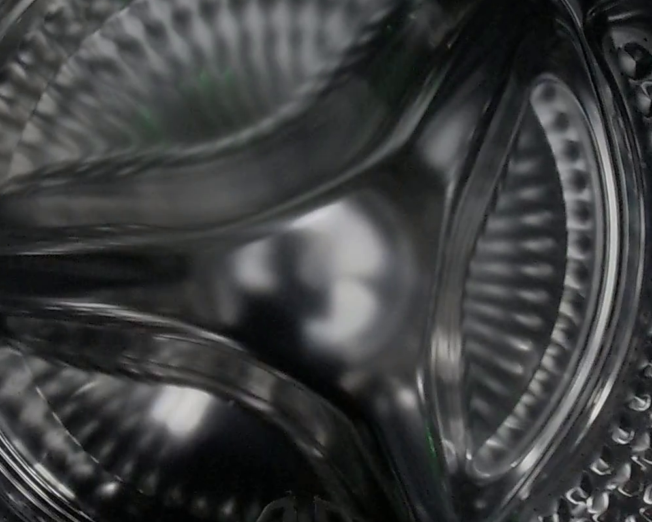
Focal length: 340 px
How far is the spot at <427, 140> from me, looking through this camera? 152 millimeters from the camera.
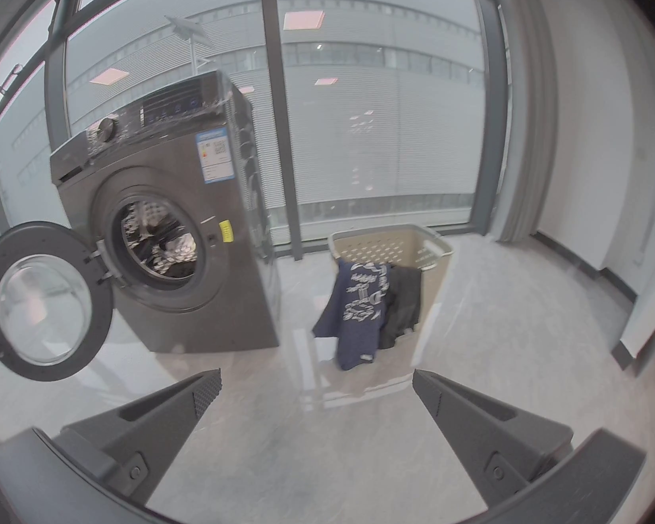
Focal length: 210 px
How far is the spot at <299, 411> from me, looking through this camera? 521 millimeters from the camera.
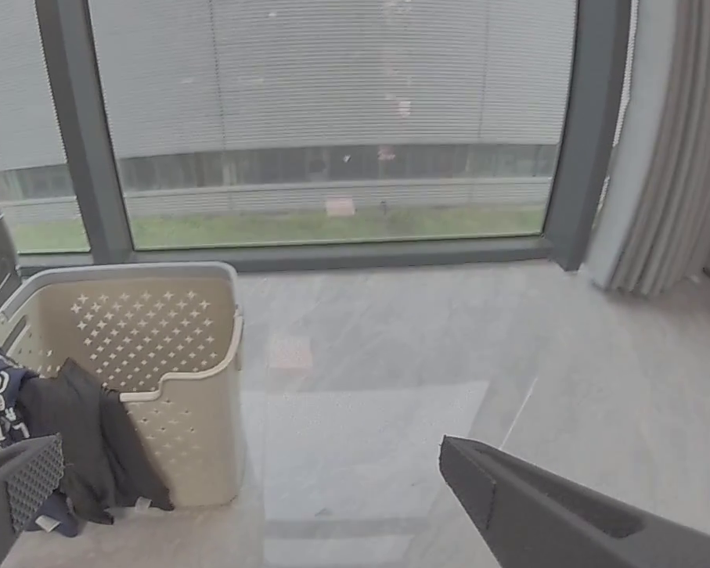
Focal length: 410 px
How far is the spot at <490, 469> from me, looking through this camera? 92 millimeters from the camera.
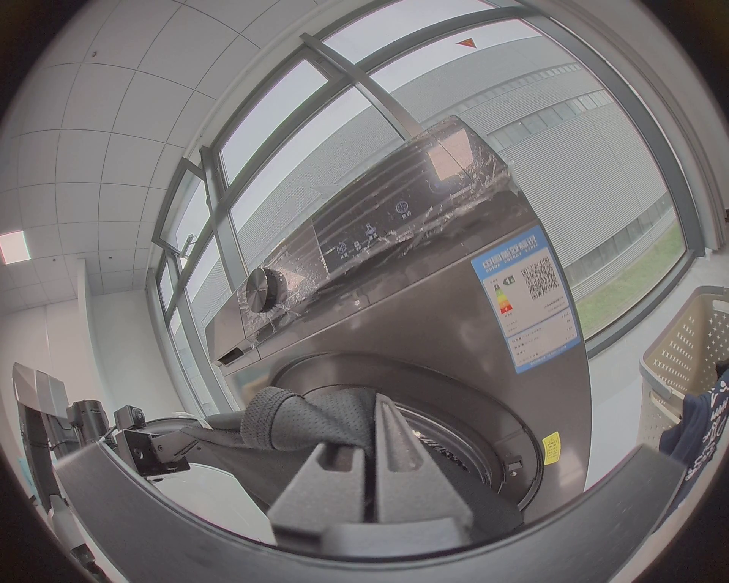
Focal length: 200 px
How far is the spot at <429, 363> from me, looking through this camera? 173 millimeters from the camera.
